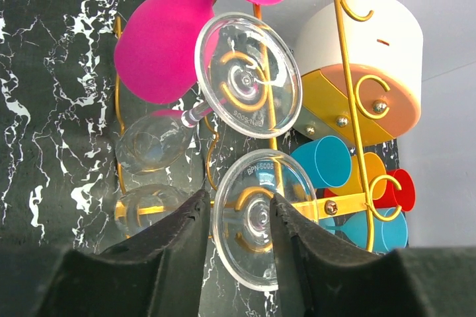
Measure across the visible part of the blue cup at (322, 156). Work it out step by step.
True span ~ 8.6 cm
Edges: (311, 141), (343, 184)
Span in pixels = sqrt((343 - 311)**2 + (184 - 141)**2) = 54 px
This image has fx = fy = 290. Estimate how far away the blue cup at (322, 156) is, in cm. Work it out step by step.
Depth = focal length * true span / span in pixels = 290 * 8.6 / 54 = 46.2 cm
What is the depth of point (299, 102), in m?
0.17
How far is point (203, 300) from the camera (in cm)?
46.7
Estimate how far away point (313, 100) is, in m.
0.51
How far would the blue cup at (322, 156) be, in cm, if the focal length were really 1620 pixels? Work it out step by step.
Depth = focal length * true span / span in pixels = 1620 * 8.6 / 54 = 258.0 cm
